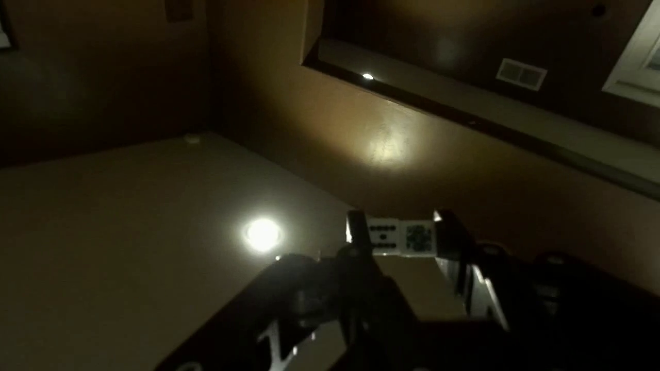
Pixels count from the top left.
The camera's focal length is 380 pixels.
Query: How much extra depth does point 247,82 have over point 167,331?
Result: 1.1 metres
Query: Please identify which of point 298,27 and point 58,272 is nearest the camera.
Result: point 58,272
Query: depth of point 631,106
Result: 2.9 metres
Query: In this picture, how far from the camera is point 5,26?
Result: 1.8 metres
